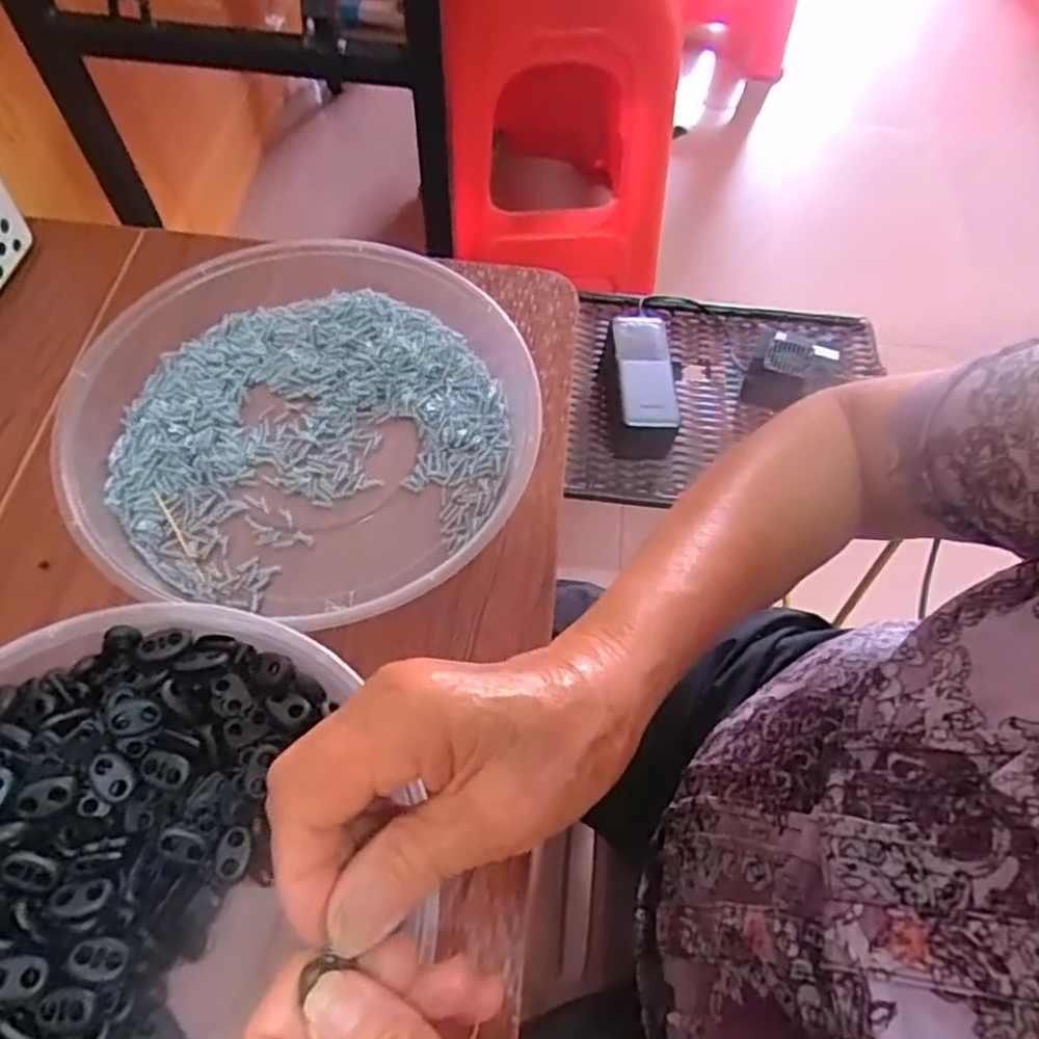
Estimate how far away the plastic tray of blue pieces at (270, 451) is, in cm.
37.8
